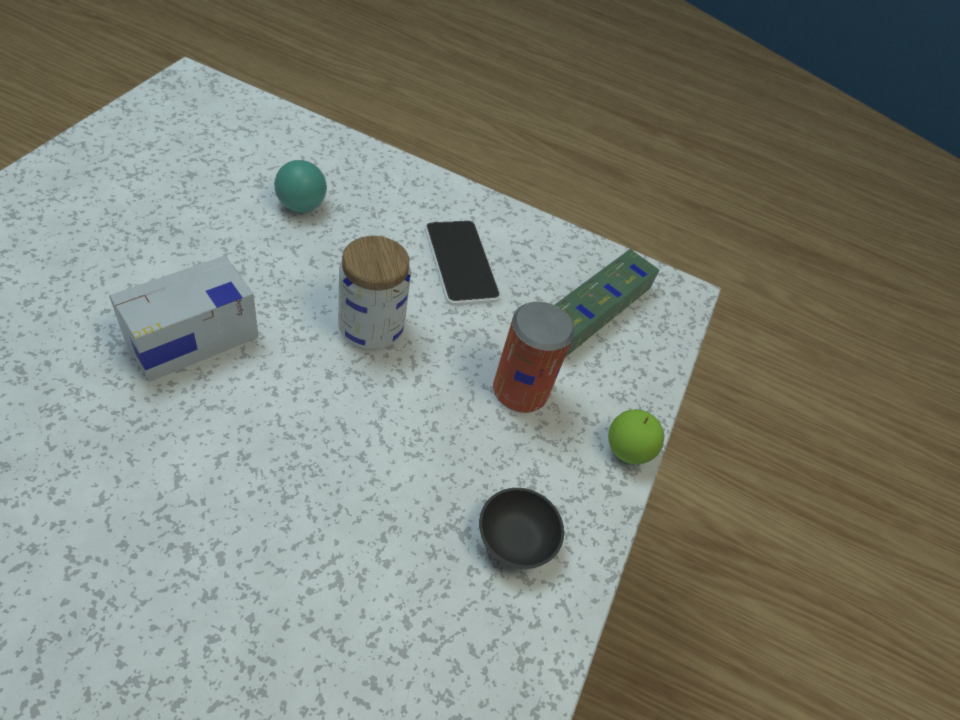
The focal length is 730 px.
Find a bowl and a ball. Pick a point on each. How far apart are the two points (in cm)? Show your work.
Bowl: pixel (521, 528), depth: about 73.0 cm
Ball: pixel (300, 186), depth: about 91.5 cm
Difference in the image plane: about 47.2 cm
Depth difference = 91.5 - 73.0 = 18.5 cm
Straight-line distance = sqrt(difference in the image plane^2 + depth difference^2) = sqrt(47.2^2 + 18.5^2) = 50.7 cm
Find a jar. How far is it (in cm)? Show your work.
Location: (373, 292)
Edges: (372, 348), (376, 236)
Span in pixels = sqrt((376 - 372)^2 + (348 - 236)^2) = 112 px
Physical span: about 12.7 cm
Depth = focal length * physical span / span in pixels = 730 * 12.7 / 112 = 82.8 cm
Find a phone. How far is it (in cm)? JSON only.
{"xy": [462, 263], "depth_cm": 94.3}
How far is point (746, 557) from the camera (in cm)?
155.9
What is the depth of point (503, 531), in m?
0.724
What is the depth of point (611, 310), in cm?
90.4
